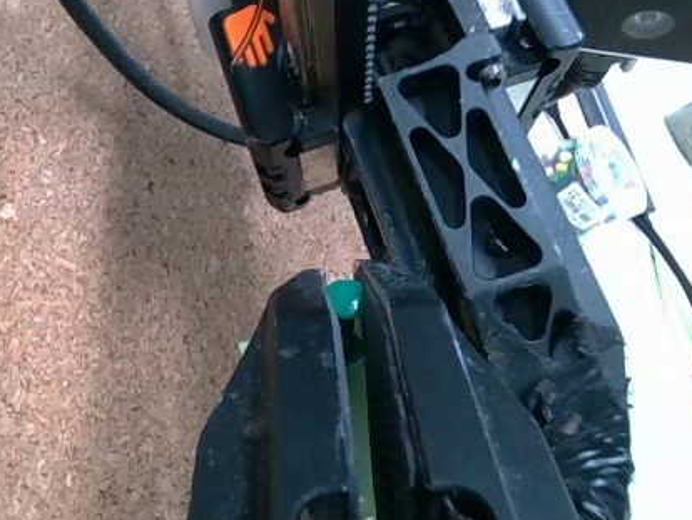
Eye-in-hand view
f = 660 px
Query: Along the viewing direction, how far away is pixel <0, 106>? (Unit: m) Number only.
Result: 0.162
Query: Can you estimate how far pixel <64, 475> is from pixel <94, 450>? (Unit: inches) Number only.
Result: 0.3
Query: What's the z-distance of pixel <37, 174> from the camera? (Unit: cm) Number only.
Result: 16.3
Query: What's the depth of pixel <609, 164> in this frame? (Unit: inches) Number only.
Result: 14.2
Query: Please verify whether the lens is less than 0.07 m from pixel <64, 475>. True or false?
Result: False
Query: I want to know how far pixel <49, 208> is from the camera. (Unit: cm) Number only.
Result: 16.2
